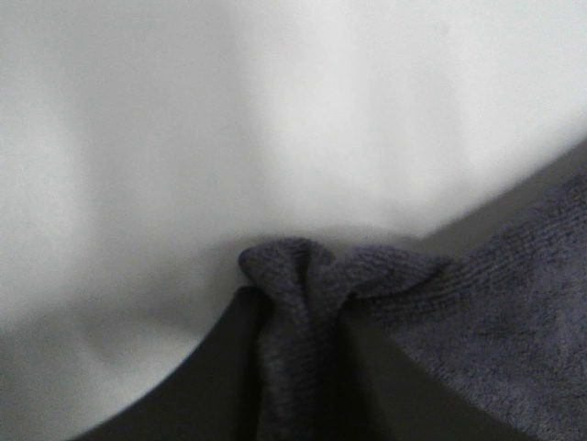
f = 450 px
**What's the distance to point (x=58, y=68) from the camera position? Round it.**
4in

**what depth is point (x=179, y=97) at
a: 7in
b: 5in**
b

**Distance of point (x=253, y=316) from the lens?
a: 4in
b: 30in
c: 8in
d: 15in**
a

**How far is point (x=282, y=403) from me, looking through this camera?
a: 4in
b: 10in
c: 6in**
a

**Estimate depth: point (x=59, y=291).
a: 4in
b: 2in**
a

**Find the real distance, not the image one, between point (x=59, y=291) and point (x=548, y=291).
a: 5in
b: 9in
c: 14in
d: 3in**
a

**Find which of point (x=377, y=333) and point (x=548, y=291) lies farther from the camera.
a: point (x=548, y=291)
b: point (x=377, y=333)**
a

